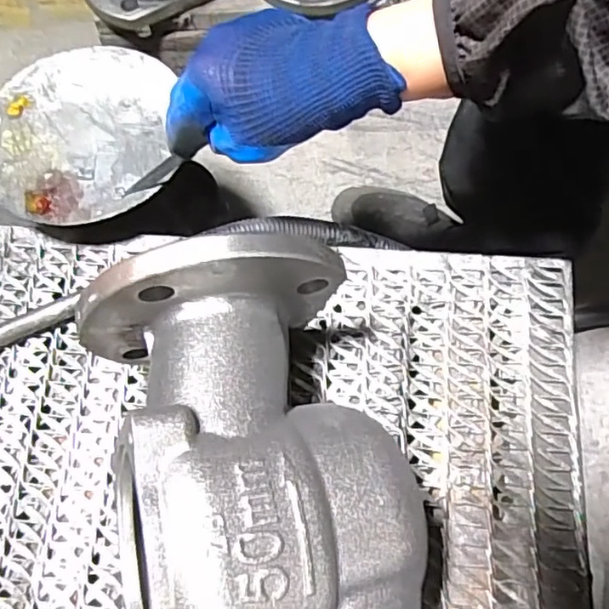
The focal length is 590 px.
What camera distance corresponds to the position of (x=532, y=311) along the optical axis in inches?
17.15

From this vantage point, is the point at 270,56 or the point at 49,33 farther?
the point at 49,33

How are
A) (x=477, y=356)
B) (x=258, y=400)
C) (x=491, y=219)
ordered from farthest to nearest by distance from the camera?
(x=491, y=219), (x=477, y=356), (x=258, y=400)

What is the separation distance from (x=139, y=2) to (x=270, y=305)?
1.480 feet

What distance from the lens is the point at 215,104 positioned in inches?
13.39

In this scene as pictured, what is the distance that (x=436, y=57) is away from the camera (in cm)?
30.1

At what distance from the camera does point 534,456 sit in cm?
40.3

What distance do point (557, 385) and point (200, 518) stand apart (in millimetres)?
284

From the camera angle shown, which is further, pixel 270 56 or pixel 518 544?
pixel 518 544

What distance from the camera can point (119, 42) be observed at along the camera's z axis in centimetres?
66.0

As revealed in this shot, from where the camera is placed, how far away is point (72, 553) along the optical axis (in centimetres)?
38.8

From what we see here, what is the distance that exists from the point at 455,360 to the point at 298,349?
0.11 m

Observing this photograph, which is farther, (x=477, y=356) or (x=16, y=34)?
(x=16, y=34)

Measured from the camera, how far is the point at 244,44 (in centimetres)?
33.5

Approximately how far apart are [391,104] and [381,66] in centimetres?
2.5

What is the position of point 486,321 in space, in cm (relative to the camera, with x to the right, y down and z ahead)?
(13.3, 1.2, 43.8)

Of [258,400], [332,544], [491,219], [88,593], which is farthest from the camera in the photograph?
[491,219]

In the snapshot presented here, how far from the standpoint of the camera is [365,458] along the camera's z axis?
288 millimetres

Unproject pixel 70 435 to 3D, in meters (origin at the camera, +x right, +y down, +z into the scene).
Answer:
(-0.166, 0.092, 0.416)

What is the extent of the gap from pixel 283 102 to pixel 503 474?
0.903ft

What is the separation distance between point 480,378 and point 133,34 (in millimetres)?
518

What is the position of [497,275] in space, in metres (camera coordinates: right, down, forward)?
(0.142, -0.022, 0.444)

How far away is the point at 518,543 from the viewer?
38.4cm
